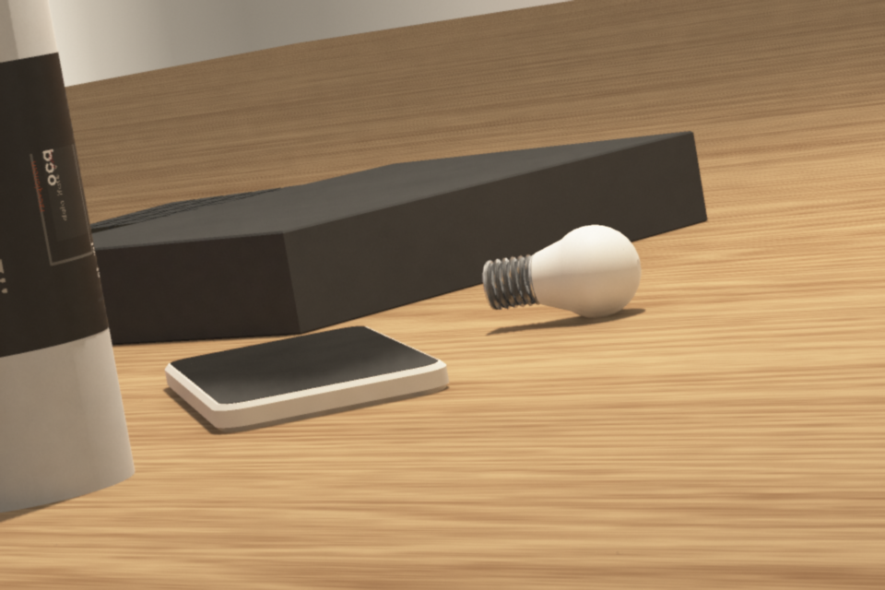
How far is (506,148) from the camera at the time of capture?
1973 millimetres

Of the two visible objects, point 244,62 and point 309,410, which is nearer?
point 309,410

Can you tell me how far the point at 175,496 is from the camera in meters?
0.786

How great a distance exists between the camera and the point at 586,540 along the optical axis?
0.635m

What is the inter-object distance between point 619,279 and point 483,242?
0.186 meters

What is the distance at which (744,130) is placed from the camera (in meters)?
1.767

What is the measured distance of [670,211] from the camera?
125.1cm

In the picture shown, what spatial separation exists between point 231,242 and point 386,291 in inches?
2.37

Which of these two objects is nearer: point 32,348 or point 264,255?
point 32,348

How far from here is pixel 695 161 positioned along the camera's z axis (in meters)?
1.263

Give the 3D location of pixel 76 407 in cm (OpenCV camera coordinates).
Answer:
(-9.6, 3.0, 81.5)

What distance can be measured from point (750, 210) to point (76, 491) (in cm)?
52.6

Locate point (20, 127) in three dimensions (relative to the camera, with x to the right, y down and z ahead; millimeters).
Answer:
(-109, -43, 806)

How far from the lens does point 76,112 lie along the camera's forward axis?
15.233ft

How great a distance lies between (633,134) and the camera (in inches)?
74.91

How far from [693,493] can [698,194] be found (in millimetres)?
604

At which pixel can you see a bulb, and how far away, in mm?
(569,275), 994 mm

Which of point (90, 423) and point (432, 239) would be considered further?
point (432, 239)

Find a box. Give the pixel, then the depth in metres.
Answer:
(382, 237), 1.137 metres
